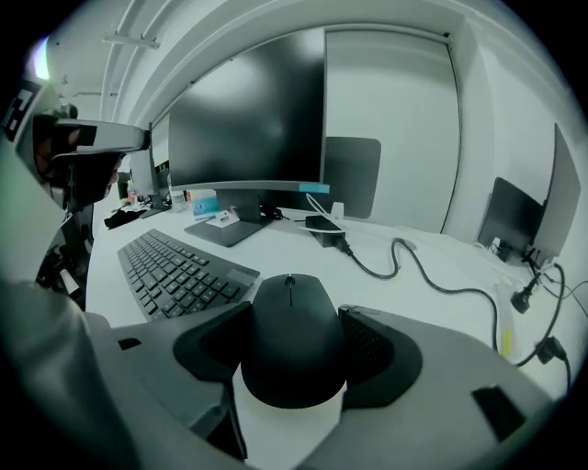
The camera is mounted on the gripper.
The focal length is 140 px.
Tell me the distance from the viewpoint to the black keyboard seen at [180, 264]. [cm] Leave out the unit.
17.9

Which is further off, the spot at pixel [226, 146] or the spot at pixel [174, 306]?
spot at pixel [226, 146]

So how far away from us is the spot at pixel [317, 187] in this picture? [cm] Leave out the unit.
20.2

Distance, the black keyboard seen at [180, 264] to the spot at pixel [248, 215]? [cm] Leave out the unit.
22.9

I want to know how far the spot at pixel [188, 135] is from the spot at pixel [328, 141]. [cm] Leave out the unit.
39.1

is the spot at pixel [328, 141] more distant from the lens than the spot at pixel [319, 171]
yes

